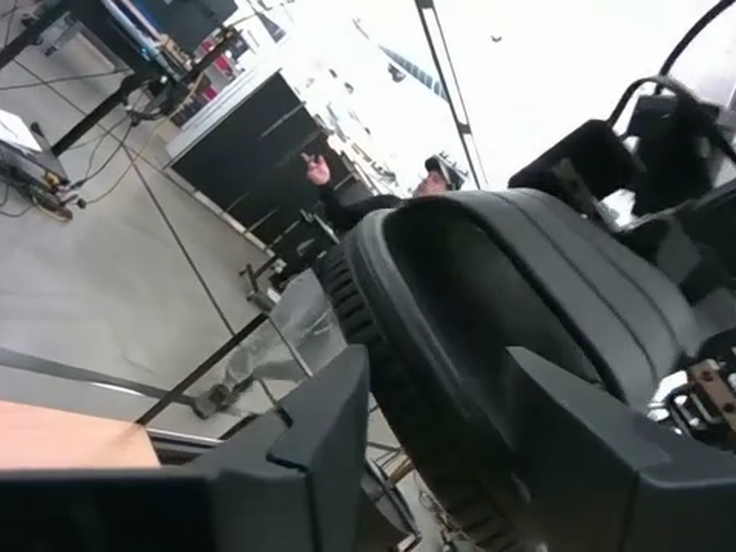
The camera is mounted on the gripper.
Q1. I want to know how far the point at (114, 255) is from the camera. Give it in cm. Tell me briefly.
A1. The depth of the point at (114, 255) is 298 centimeters.

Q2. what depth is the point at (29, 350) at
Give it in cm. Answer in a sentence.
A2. From the lens, the point at (29, 350) is about 188 centimeters away.

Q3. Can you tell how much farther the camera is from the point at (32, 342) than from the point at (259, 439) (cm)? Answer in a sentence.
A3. The range offset of the point at (32, 342) beyond the point at (259, 439) is 185 centimeters.

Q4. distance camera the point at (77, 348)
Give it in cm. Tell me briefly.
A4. The camera depth at the point at (77, 348) is 210 centimeters.

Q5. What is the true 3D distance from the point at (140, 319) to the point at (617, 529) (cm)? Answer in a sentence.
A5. A straight line from the point at (140, 319) to the point at (617, 529) would be 290 centimeters long.

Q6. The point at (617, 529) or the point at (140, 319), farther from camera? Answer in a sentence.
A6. Comparing the point at (140, 319) and the point at (617, 529), the more distant object is the point at (140, 319).

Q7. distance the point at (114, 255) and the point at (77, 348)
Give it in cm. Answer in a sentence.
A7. The point at (114, 255) and the point at (77, 348) sit about 102 centimeters from each other.

